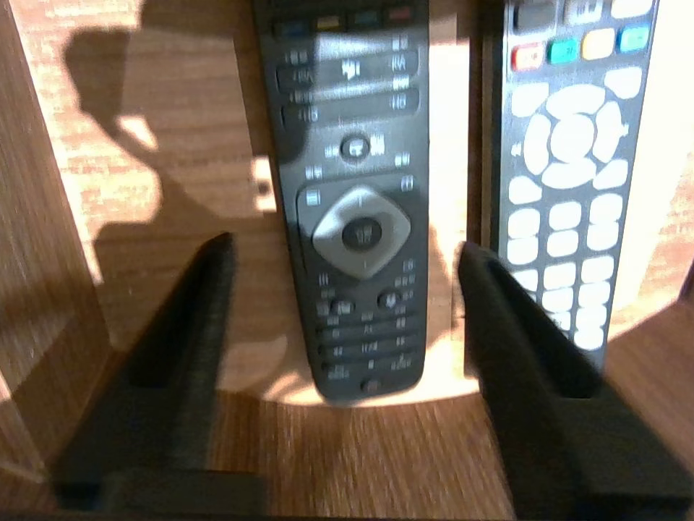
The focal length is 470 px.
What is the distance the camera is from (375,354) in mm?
181

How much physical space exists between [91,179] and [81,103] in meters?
0.03

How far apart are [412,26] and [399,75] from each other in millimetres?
13

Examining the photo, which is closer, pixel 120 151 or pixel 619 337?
pixel 120 151

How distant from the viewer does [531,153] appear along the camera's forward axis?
0.16 metres

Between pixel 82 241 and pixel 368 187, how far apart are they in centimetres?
10.3

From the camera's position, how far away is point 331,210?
156mm

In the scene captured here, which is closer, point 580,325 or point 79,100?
point 79,100

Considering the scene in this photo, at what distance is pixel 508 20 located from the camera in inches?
5.47

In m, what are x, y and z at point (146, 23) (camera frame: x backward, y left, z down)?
(-0.138, 0.061, -0.072)

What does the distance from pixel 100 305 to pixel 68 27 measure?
9.5cm

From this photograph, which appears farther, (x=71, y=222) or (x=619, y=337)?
(x=619, y=337)

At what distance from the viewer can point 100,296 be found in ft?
0.56

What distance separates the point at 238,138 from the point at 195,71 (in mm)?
24

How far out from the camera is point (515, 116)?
0.495ft

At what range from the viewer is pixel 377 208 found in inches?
6.22

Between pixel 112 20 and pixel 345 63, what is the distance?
7.2cm

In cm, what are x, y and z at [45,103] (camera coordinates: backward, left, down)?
(-14.2, 9.6, -5.0)

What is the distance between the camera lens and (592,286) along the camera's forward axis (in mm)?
181

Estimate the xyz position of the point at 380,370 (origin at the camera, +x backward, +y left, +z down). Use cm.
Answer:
(-18.5, -1.3, 4.3)

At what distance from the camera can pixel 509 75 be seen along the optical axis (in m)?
0.14
